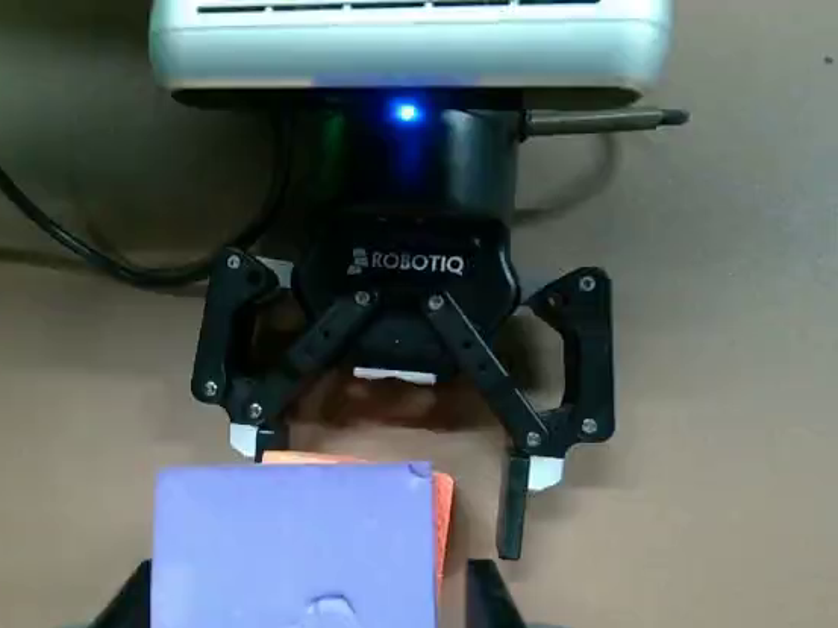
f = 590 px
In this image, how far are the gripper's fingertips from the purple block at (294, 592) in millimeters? 28
